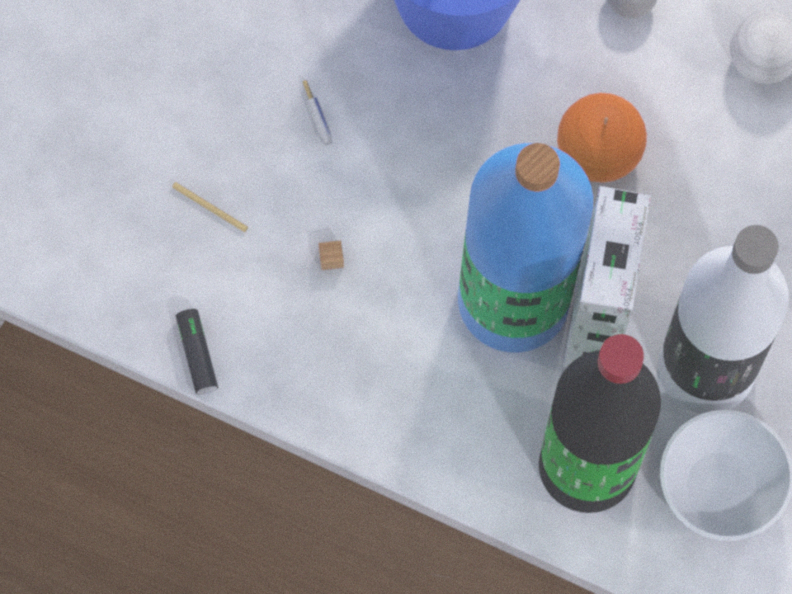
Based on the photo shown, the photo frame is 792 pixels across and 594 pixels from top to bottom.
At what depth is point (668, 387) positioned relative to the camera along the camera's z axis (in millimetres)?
2356

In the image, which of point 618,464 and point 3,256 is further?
point 3,256

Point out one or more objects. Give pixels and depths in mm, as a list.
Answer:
- plug (318, 116): 2423 mm
- bottle (600, 426): 2143 mm

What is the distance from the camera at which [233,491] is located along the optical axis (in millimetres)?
3313

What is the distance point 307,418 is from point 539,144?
0.368 metres

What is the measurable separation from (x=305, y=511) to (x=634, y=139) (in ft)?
3.407

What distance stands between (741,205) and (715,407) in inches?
6.89

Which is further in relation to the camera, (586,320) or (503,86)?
(503,86)

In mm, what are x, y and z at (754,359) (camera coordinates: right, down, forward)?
(262, 46, 2236)

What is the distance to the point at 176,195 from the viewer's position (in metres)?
2.412

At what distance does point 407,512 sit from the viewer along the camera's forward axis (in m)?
3.309

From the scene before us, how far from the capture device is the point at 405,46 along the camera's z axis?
96.58 inches

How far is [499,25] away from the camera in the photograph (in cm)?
241.6

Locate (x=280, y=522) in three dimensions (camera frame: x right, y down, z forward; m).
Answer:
(-0.124, 0.244, 3.304)

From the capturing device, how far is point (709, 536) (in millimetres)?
2296

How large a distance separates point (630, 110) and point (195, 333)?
0.380 m

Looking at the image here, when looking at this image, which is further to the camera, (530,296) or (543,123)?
(543,123)

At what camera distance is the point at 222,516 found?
3304 millimetres
